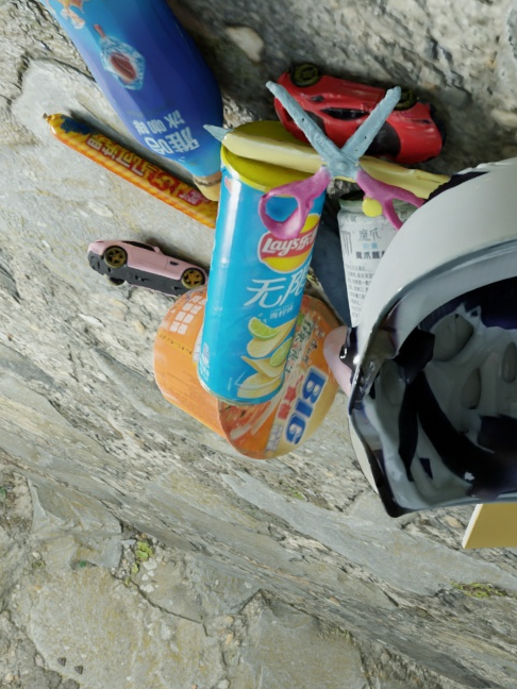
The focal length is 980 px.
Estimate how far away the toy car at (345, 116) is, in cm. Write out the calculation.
Opposite edges: (274, 100), (443, 139)
Actual size across the line of sight: about 10.3 cm
Apparent size = sqrt((443 - 274)^2 + (139 - 100)^2) = 173 px
Distance = focal length * actual size / apparent size = 980 * 10.3 / 173 = 58.3 cm
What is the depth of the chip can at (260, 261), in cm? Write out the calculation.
Opposite edges: (272, 166), (246, 404)
Actual size across the line of sight: about 16.8 cm
Apparent size = sqrt((272 - 246)^2 + (404 - 166)^2) = 239 px
Distance = focal length * actual size / apparent size = 980 * 16.8 / 239 = 68.9 cm
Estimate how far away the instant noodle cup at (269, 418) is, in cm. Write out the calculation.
Opposite edges: (155, 381), (336, 382)
Actual size across the line of sight: about 16.2 cm
Apparent size = sqrt((336 - 155)^2 + (382 - 381)^2) = 181 px
Distance = focal length * actual size / apparent size = 980 * 16.2 / 181 = 87.7 cm
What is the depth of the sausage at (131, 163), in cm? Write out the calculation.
Opposite edges: (45, 114), (216, 218)
Actual size across the line of sight: about 15.5 cm
Apparent size = sqrt((216 - 45)^2 + (218 - 114)^2) = 200 px
Distance = focal length * actual size / apparent size = 980 * 15.5 / 200 = 76.0 cm
